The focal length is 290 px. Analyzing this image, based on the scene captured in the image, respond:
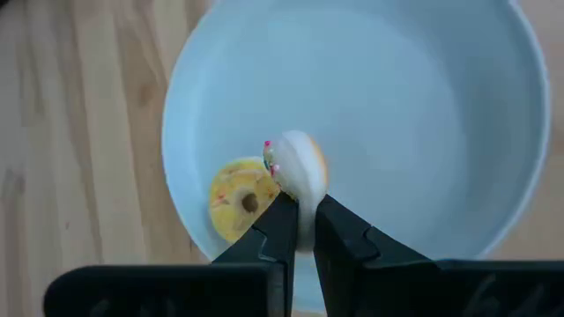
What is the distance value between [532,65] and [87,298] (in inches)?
6.44

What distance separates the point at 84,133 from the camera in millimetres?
236

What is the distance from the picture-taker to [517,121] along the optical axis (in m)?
0.117

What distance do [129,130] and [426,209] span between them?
8.02 inches

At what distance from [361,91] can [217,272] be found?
133 mm

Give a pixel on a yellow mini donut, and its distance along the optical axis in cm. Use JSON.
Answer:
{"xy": [240, 198], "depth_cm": 14.8}

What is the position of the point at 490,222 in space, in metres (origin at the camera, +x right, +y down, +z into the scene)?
(0.083, 0.025, 0.113)

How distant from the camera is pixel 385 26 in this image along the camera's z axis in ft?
0.480

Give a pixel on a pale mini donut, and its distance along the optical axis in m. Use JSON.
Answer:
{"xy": [298, 167], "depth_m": 0.099}

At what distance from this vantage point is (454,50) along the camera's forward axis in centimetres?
13.3

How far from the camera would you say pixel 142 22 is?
223 millimetres

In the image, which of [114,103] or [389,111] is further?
[114,103]

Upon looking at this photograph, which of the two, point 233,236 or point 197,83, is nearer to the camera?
point 233,236

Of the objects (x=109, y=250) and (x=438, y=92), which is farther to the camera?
(x=109, y=250)

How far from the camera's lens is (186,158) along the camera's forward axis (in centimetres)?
17.7

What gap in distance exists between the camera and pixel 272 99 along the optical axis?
0.548ft

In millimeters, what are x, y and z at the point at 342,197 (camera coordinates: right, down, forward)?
(31, 20, 145)

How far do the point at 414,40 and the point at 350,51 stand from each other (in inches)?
1.23

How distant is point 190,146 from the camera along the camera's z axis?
17.9 centimetres
